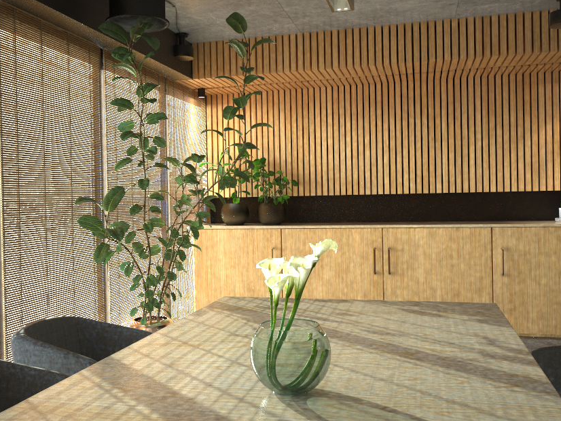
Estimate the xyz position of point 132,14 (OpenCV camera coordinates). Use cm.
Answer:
(-115, -152, 461)

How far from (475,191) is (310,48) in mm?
2708

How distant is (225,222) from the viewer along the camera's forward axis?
7868mm

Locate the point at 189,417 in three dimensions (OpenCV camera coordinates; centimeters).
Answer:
(-29, 66, 192)

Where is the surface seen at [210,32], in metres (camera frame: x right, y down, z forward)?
(-0.79, -2.00, 6.73)

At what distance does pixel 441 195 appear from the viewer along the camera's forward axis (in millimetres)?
7847

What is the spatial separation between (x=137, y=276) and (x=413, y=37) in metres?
4.05

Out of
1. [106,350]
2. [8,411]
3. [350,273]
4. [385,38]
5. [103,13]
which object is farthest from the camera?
[350,273]

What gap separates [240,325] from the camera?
10.8 feet

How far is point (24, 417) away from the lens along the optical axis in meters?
1.94

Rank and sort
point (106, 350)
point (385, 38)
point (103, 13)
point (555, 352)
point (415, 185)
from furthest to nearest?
point (415, 185) → point (385, 38) → point (103, 13) → point (106, 350) → point (555, 352)

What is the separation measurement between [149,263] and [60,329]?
219cm

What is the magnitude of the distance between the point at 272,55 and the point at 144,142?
2170 millimetres

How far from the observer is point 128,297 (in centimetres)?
604

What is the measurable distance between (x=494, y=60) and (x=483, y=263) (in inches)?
89.2

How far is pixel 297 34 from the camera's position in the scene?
22.5 ft

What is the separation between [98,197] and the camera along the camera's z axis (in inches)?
216

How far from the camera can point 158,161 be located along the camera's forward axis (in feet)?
22.2

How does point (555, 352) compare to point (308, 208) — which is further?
point (308, 208)

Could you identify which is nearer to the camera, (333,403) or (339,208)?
(333,403)

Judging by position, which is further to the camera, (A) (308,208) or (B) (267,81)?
(A) (308,208)

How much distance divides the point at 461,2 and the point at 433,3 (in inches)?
10.7

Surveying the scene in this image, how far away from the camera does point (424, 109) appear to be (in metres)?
7.67
